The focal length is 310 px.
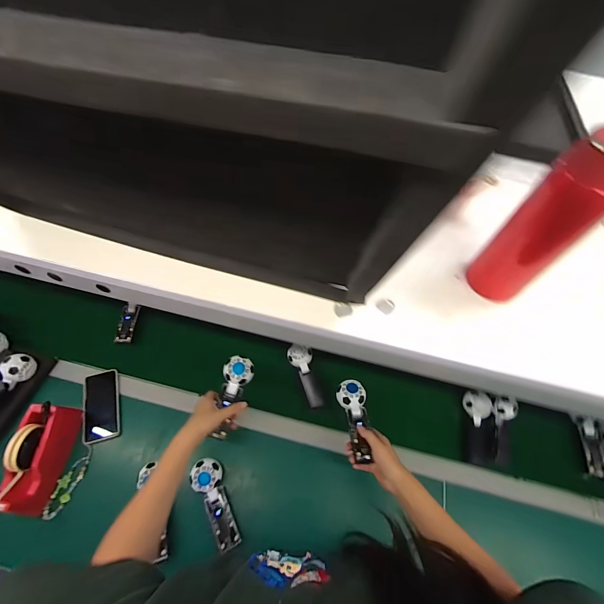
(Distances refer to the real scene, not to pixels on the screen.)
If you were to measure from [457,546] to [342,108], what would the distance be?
1.871ft

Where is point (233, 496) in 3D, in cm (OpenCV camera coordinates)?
(-15.3, 43.0, 69.6)

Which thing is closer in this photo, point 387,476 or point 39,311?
point 387,476

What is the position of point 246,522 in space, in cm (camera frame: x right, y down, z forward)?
(-11.6, 46.0, 65.5)

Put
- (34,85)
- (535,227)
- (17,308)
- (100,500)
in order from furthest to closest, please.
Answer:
(17,308) → (100,500) → (535,227) → (34,85)

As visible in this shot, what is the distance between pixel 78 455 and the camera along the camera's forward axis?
0.737 meters

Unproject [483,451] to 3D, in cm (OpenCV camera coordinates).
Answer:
(44.8, 36.8, 77.7)

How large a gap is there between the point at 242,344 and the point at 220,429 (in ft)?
1.159

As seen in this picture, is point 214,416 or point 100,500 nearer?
point 214,416

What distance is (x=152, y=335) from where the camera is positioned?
0.911 metres

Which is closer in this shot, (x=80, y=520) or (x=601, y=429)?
(x=80, y=520)

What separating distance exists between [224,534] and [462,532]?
1.470ft

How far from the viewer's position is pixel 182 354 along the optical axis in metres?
0.960

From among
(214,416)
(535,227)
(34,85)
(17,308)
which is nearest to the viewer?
(34,85)

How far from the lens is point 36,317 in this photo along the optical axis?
2.547 ft

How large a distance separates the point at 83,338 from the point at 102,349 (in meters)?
0.059

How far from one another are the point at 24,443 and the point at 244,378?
1.478 ft

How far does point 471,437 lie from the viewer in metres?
0.793

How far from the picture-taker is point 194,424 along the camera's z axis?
0.579m

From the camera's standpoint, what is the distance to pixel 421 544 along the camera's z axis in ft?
1.077

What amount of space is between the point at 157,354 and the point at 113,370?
0.153 meters

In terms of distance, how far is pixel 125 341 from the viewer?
0.832 m

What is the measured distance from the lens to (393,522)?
0.350 m
